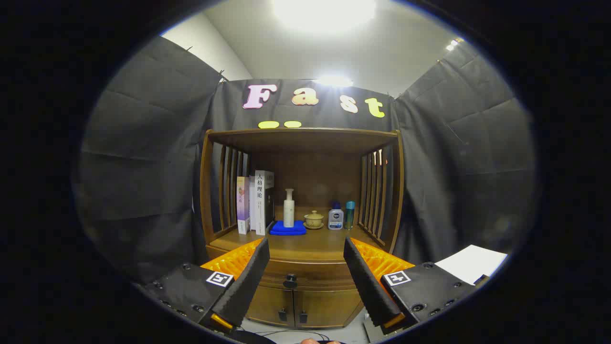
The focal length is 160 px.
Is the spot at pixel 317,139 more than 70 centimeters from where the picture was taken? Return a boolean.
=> False
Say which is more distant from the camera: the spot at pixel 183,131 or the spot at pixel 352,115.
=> spot at pixel 352,115
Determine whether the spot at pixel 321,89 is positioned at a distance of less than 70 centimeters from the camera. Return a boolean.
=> False
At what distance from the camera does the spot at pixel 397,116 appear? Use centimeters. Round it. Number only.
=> 127
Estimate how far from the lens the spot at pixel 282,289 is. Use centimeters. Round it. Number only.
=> 33
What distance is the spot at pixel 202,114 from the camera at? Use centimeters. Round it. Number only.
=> 94
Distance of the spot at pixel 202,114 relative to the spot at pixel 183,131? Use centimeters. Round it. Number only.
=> 27
